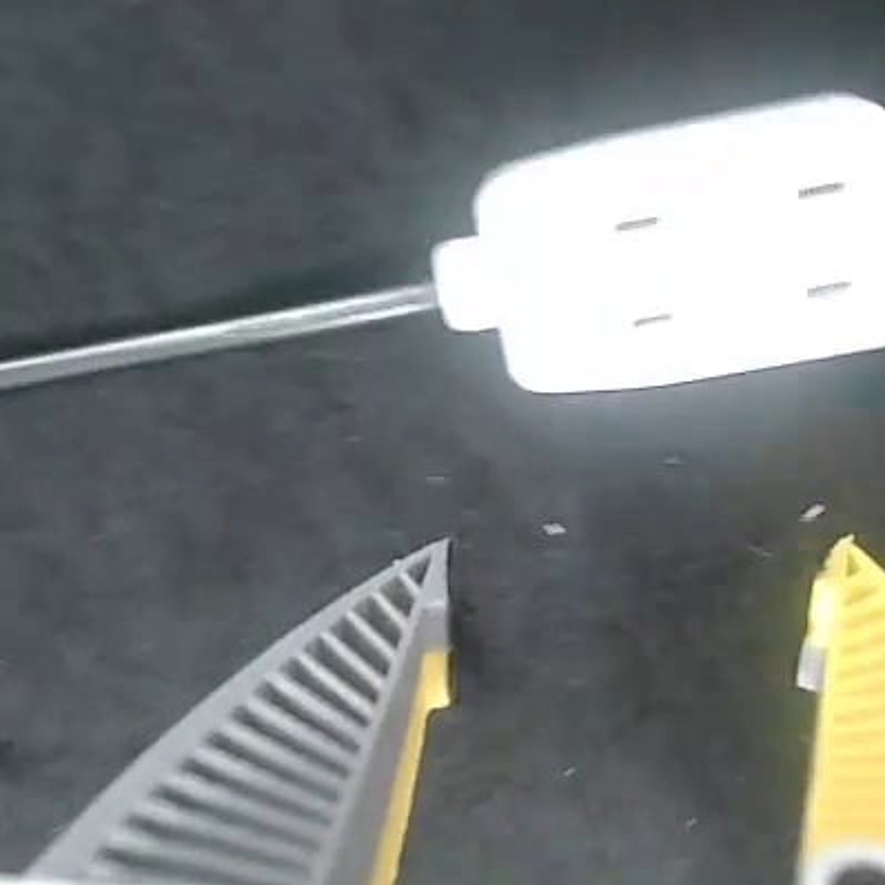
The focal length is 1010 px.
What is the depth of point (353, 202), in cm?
14.2
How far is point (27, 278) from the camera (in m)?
0.147
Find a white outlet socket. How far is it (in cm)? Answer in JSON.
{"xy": [686, 245], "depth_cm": 12.1}
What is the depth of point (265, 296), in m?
0.147
